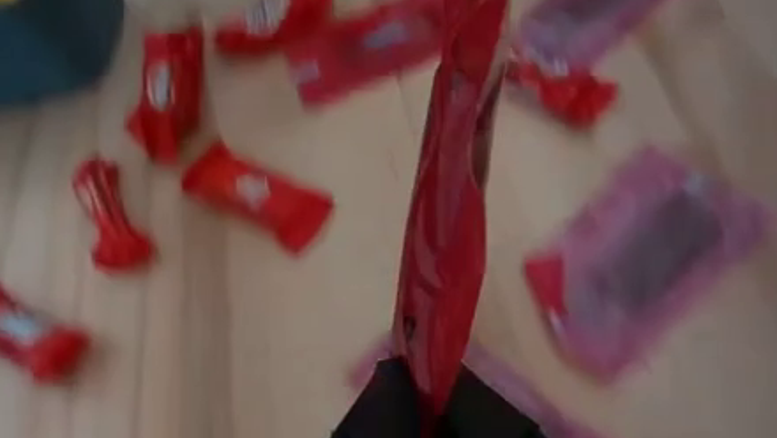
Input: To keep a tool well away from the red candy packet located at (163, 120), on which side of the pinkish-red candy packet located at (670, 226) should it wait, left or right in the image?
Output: right
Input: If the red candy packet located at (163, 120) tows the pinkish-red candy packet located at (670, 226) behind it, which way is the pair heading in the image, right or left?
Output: left
